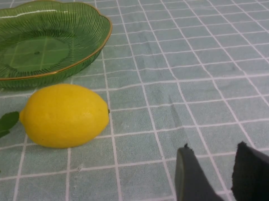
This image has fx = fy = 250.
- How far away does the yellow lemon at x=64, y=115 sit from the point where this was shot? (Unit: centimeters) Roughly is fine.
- about 23 centimeters
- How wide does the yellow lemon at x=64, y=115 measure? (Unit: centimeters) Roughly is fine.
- about 9 centimeters
